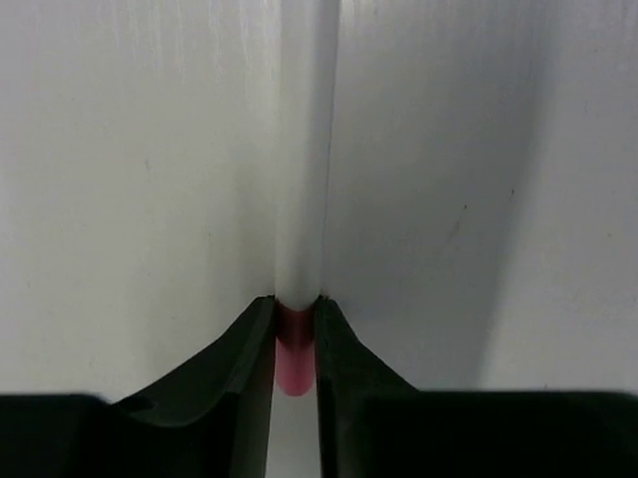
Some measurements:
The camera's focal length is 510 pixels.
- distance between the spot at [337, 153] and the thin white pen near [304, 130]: 1.2 centimetres
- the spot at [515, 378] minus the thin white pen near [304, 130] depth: 2.5 centimetres
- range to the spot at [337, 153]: 12.9 centimetres
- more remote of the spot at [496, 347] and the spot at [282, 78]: The spot at [496, 347]
